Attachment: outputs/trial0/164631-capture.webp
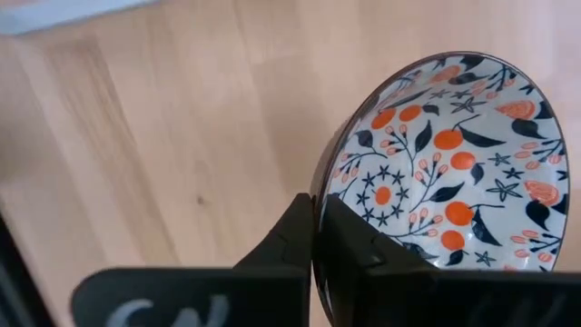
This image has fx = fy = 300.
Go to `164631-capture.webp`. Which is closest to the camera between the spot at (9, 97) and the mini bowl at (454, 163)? The mini bowl at (454, 163)
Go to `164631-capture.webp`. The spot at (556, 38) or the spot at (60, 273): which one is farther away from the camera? The spot at (556, 38)
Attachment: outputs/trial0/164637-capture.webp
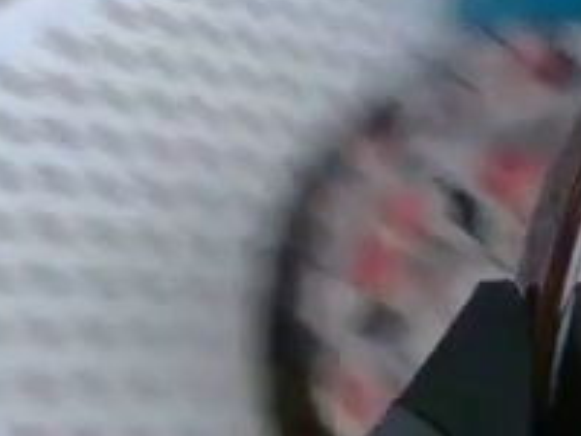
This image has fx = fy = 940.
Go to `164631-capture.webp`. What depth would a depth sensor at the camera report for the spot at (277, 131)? 239 mm
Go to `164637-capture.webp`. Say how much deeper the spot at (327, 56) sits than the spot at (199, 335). 36 mm
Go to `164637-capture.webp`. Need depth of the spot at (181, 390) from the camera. 235 mm
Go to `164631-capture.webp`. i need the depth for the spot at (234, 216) 238 mm
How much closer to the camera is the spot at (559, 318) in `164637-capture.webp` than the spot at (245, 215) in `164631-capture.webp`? 152 mm
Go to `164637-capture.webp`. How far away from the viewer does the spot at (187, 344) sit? 239 mm
